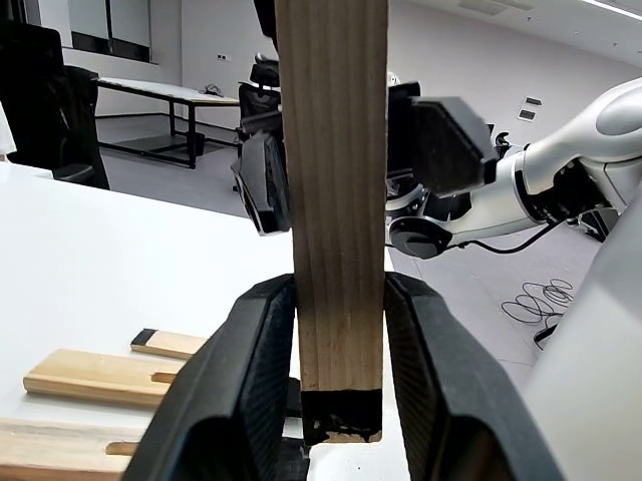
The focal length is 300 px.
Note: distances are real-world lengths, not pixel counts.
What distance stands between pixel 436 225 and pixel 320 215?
251mm

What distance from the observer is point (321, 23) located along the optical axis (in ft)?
0.255

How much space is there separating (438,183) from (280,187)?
62mm

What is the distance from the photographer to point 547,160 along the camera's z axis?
258mm

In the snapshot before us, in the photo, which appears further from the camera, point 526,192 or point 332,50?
point 526,192

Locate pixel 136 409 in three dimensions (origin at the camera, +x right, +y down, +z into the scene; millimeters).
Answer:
(-164, 128, 260)

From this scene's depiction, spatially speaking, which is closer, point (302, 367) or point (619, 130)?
point (302, 367)

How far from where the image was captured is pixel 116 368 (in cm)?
26.7

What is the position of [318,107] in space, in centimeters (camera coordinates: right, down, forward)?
(-0.3, -4.1, 8.2)

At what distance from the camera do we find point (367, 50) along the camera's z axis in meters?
0.080

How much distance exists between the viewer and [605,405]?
21.4 centimetres

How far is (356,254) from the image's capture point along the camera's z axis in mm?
93

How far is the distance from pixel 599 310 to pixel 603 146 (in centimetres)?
12.2

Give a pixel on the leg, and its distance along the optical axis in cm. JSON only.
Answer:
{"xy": [335, 201], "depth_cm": 9.1}

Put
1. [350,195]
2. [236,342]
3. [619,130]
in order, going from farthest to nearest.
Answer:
[619,130] > [350,195] > [236,342]

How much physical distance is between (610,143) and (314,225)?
0.258 meters

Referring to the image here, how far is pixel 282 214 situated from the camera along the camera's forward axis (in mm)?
104

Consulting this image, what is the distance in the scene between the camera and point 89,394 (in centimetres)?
25.0
